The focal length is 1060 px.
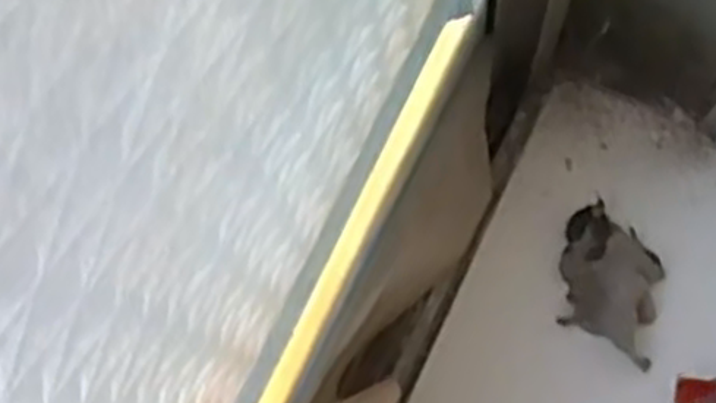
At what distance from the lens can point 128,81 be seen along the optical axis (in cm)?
32.4

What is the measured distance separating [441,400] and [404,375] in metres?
0.057

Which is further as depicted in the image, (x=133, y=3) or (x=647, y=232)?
(x=647, y=232)

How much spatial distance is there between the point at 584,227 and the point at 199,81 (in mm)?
971

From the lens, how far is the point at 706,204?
1.310 meters

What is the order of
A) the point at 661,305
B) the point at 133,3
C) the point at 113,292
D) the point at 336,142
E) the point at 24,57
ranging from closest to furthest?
the point at 24,57, the point at 133,3, the point at 113,292, the point at 336,142, the point at 661,305

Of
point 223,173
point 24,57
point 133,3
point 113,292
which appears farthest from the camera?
point 223,173

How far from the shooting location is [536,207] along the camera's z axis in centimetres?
132.0

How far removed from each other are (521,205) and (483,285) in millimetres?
110

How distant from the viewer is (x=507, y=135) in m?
1.342

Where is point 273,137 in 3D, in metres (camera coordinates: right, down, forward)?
(-0.040, -0.030, 0.503)

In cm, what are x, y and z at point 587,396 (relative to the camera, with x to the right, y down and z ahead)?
(28.1, 23.8, 128.4)

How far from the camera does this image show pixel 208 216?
46.1cm

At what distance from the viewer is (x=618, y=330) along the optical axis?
49.33 inches

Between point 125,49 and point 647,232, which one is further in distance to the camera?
point 647,232

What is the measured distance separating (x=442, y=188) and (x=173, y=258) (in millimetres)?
719

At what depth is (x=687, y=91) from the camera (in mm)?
1277

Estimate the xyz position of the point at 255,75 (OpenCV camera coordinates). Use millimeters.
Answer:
(-42, -51, 438)

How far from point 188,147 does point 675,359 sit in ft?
3.299

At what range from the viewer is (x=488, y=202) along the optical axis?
1306 millimetres

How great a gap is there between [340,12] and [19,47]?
27.8cm

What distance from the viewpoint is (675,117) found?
1.329m

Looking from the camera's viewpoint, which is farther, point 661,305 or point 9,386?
point 661,305
